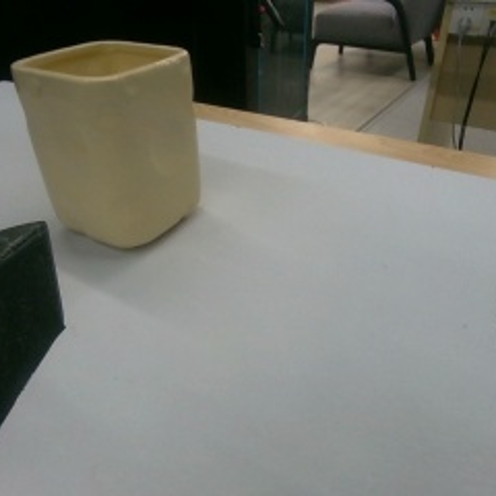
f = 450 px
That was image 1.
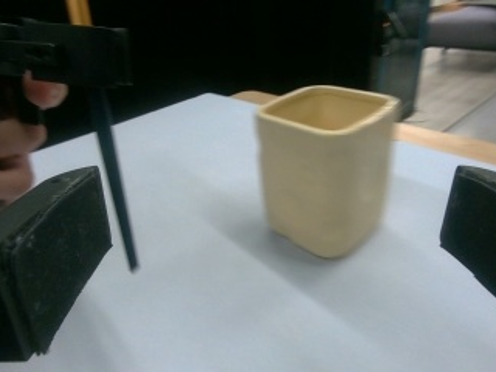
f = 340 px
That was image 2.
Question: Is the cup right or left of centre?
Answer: right

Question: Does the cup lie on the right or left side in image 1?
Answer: left

